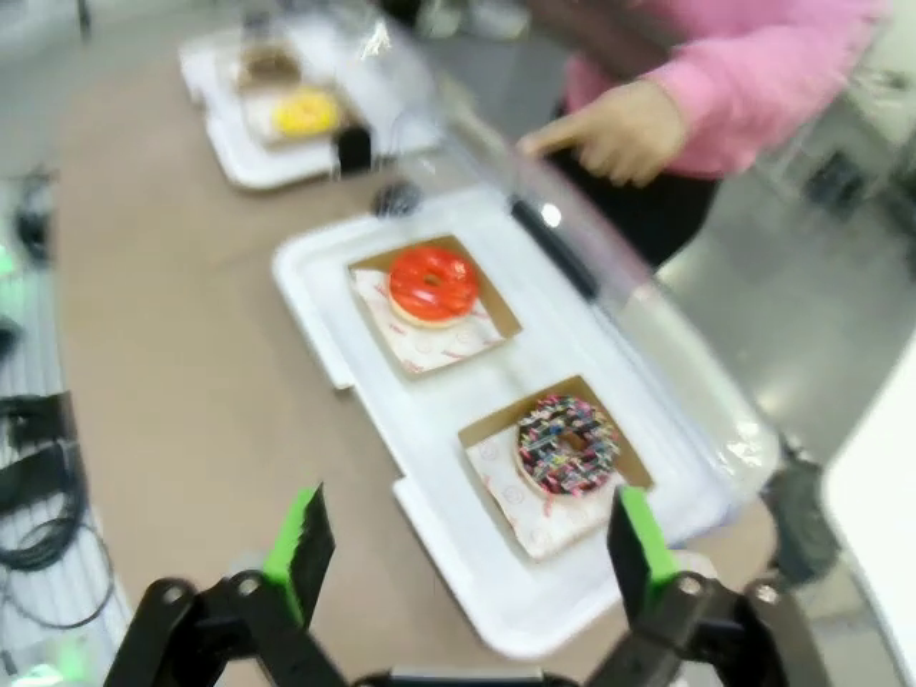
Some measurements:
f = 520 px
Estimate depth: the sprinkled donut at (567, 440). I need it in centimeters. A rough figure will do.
45
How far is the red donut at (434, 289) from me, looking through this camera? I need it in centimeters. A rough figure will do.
51
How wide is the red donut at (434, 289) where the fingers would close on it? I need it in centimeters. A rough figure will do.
9
